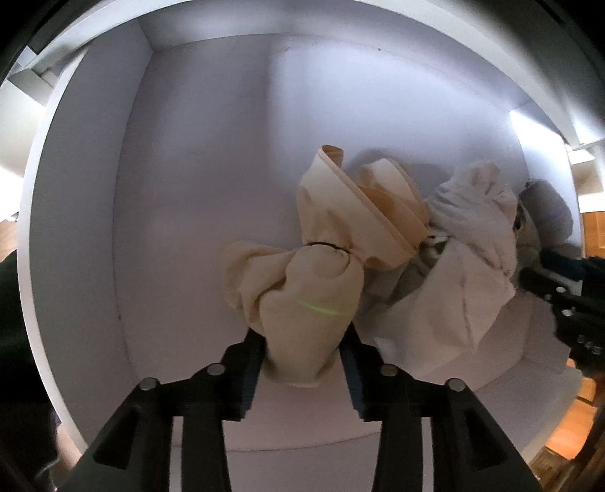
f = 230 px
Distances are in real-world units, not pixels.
<question>How far from the point at (x=189, y=164) is the point at (x=159, y=350)?</question>
<answer>0.120 metres</answer>
<question>Could you tell me how far apart the point at (x=290, y=228) and the point at (x=184, y=208) really are?</question>
<answer>0.066 metres</answer>
<question>Find the distance between the point at (x=189, y=212) and the point at (x=254, y=159).</question>
<answer>0.051 metres</answer>
